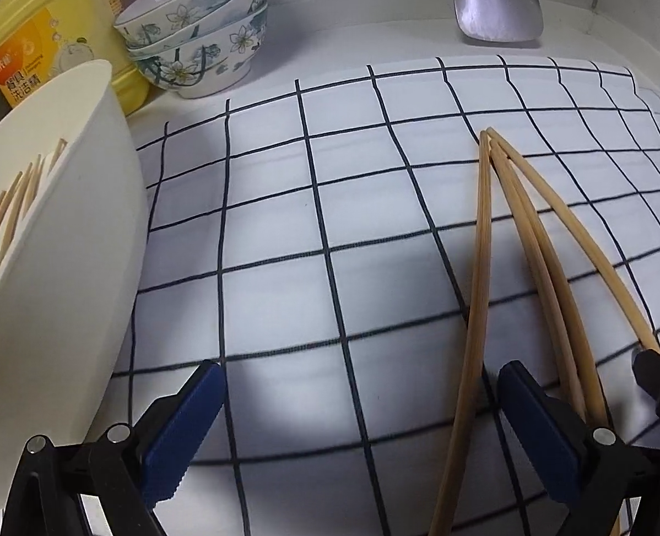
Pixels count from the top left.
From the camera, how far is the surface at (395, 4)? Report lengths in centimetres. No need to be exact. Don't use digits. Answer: Twenty-six centimetres
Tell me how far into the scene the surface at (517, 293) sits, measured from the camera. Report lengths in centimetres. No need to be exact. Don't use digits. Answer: Twelve centimetres
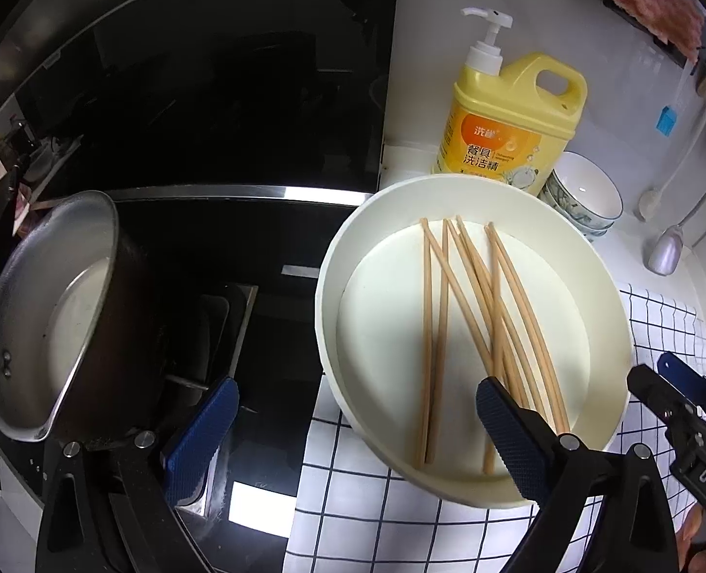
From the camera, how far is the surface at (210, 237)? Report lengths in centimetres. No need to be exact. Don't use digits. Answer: Thirty-three centimetres
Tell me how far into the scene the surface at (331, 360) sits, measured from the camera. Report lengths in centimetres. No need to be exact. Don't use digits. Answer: Eighteen centimetres
